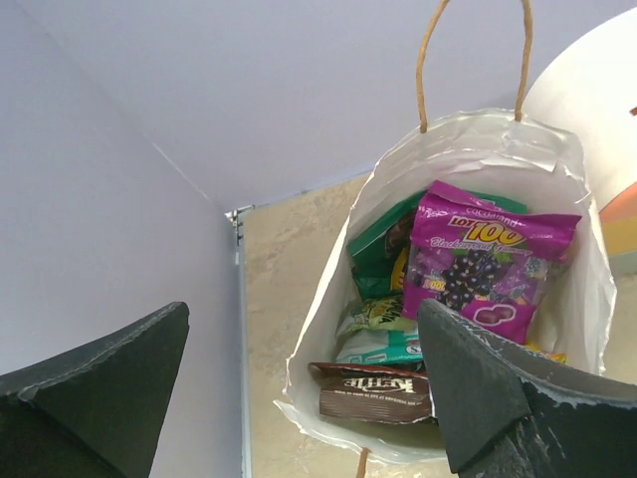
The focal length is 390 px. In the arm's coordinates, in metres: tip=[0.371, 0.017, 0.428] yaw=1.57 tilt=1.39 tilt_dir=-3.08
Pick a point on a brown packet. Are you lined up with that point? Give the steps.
Brown packet: at (374, 393)
Going straight down, the gripper lands at: (385, 389)
Gap right in the picture ≈ -0.008 m
Gap up in the picture ≈ -0.003 m
Picture right, in the arm's axes = (cos(yaw), sin(yaw)) = (cos(1.57), sin(1.57)) = (0.001, 1.000)
Picture up, in the arm's axes = (-sin(yaw), cos(yaw)) = (-1.000, 0.001)
Move = gap right × picture right + gap up × picture up = -0.008 × (0.001, 1.000) + (-0.003) × (-1.000, 0.001) = (0.003, -0.008) m
Target = tip + move = (0.371, 0.017) + (0.003, -0.008) = (0.374, 0.009) m
Distance to move = √(0.003² + (-0.008)²) = 0.009 m
Lined up (within 0.02 m)? 0.009 < 0.02, so yes
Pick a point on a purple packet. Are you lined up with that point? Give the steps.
Purple packet: at (483, 259)
Going straight down, the gripper lands at: (385, 389)
Gap right in the picture ≈ 0.095 m
Gap up in the picture ≈ 0.124 m
Picture right, in the arm's axes = (cos(yaw), sin(yaw)) = (cos(1.57), sin(1.57)) = (0.001, 1.000)
Picture up, in the arm's axes = (-sin(yaw), cos(yaw)) = (-1.000, 0.001)
Move = gap right × picture right + gap up × picture up = 0.095 × (0.001, 1.000) + 0.124 × (-1.000, 0.001) = (-0.124, 0.095) m
Target = tip + move = (0.371, 0.017) + (-0.124, 0.095) = (0.247, 0.112) m
Distance to move = √((-0.124)² + 0.095²) = 0.156 m
Lined up (within 0.02 m)? 0.156 ≥ 0.02, so no
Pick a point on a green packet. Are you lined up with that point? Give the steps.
Green packet: at (379, 251)
Going straight down, the gripper lands at: (385, 389)
Gap right in the picture ≈ -0.009 m
Gap up in the picture ≈ 0.167 m
Picture right, in the arm's axes = (cos(yaw), sin(yaw)) = (cos(1.57), sin(1.57)) = (0.001, 1.000)
Picture up, in the arm's axes = (-sin(yaw), cos(yaw)) = (-1.000, 0.001)
Move = gap right × picture right + gap up × picture up = -0.009 × (0.001, 1.000) + 0.167 × (-1.000, 0.001) = (-0.167, -0.009) m
Target = tip + move = (0.371, 0.017) + (-0.167, -0.009) = (0.204, 0.008) m
Distance to move = √((-0.167)² + (-0.009)²) = 0.167 m
Lined up (within 0.02 m)? 0.167 ≥ 0.02, so no
